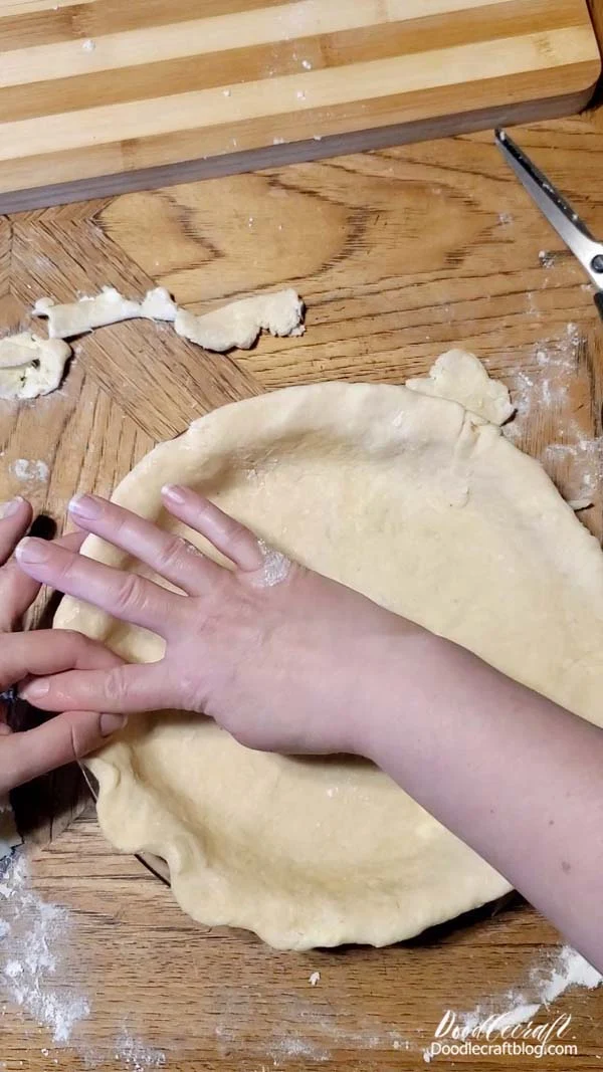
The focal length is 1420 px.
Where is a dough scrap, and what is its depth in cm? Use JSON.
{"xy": [104, 310], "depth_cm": 68.5}
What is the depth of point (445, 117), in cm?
69.4
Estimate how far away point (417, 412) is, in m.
0.619
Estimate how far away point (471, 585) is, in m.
0.634
